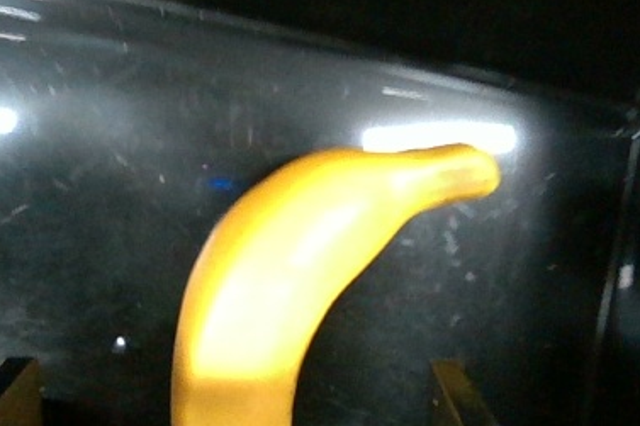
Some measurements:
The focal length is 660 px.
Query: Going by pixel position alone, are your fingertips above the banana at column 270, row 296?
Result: no
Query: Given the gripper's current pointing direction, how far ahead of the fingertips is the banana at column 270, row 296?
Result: 6 mm
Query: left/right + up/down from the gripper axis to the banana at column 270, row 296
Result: 9 mm to the right / 25 mm up
